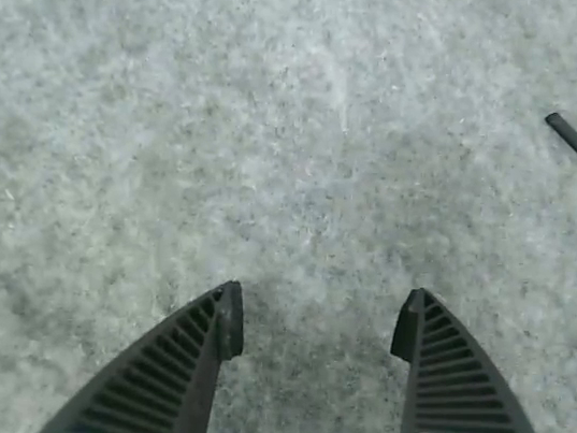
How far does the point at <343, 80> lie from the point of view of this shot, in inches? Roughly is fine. 6 in
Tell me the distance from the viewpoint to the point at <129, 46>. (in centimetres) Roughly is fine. 15 cm
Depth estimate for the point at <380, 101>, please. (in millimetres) 165 mm
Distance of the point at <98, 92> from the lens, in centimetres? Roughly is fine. 14 cm
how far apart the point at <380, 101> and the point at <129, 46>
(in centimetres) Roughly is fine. 8 cm
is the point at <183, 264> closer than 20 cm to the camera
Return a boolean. true
